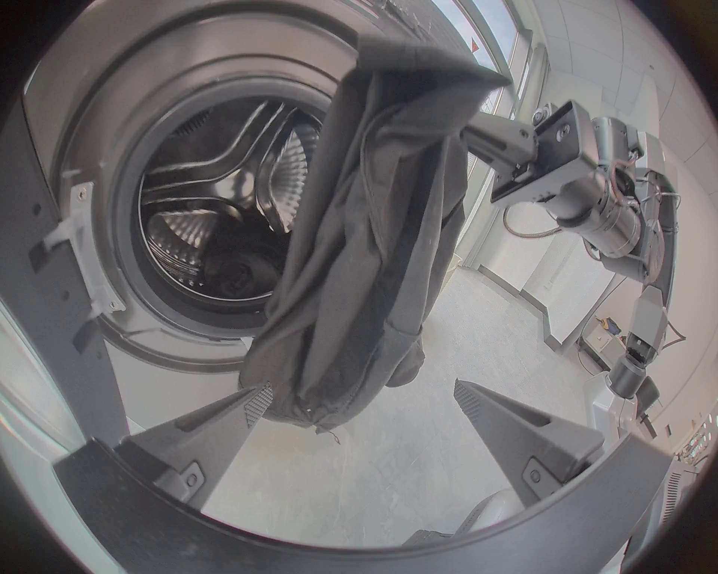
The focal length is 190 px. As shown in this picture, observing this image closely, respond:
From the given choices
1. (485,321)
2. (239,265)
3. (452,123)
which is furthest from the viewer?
(485,321)

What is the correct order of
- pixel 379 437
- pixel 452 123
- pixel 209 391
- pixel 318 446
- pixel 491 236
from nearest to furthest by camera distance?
pixel 452 123
pixel 209 391
pixel 318 446
pixel 379 437
pixel 491 236

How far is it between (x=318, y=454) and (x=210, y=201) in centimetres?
64.0

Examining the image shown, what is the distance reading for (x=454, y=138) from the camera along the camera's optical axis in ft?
0.27

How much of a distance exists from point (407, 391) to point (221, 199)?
0.77 metres

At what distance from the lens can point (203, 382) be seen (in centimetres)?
23.7

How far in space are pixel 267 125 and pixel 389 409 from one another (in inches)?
32.07

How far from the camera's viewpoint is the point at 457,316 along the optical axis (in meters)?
1.13

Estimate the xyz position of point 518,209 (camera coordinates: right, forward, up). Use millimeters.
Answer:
(1711, 1627, 825)

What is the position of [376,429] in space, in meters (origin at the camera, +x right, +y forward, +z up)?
(0.052, 0.475, -0.406)

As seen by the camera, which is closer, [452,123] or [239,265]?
[452,123]

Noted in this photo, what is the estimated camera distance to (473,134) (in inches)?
3.90

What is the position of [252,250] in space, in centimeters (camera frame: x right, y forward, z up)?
(-23.4, 39.5, 7.9)

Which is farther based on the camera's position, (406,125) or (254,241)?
(254,241)

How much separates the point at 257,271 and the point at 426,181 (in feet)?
1.11

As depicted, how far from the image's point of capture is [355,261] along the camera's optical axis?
97 mm

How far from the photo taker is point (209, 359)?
0.758ft

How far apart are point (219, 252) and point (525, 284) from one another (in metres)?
2.86

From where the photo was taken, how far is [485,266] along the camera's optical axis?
2096 mm

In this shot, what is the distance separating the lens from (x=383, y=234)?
91 mm

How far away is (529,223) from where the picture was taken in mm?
1594

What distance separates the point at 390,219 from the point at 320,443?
1.784ft
